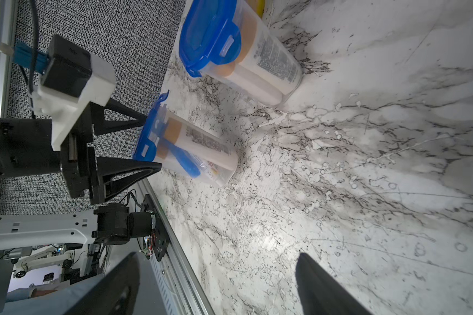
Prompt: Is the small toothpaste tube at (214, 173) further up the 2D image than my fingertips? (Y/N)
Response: Y.

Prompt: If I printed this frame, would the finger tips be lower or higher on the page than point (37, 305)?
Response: Higher.

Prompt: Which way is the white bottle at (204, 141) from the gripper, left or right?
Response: Left.

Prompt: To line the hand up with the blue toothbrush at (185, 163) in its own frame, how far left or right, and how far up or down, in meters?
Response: 0.049 m to the left, 0.031 m down.

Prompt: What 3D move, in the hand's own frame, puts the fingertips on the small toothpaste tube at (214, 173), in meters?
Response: 0.009 m to the left, 0.065 m down, 0.198 m forward.

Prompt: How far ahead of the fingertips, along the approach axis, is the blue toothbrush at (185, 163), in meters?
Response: 0.166 m.

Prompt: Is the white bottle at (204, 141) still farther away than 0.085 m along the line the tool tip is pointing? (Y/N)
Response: Y.

